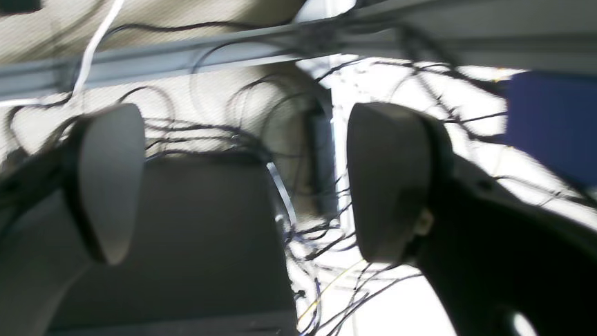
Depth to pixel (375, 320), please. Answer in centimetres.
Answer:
About 81.1 cm.
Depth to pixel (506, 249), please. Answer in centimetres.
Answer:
About 7.1 cm.
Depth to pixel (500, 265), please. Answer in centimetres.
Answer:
About 7.3 cm.
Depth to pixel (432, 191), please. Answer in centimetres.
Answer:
About 8.2 cm.
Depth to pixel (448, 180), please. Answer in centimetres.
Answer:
About 8.1 cm.
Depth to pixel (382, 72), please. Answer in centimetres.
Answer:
About 78.1 cm.
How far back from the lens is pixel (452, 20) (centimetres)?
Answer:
About 28.9 cm.
